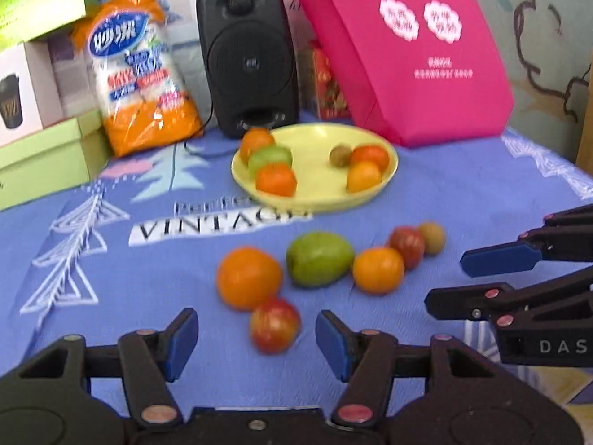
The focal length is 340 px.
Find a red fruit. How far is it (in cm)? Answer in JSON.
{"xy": [274, 320], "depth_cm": 18.1}
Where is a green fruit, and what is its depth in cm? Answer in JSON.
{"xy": [319, 257], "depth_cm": 21.9}
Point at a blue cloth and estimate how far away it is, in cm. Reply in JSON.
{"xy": [102, 260], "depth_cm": 28.3}
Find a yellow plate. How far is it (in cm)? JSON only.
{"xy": [322, 182], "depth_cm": 34.9}
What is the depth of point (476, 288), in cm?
14.2
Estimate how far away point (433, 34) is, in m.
0.39
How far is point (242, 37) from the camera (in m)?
0.41
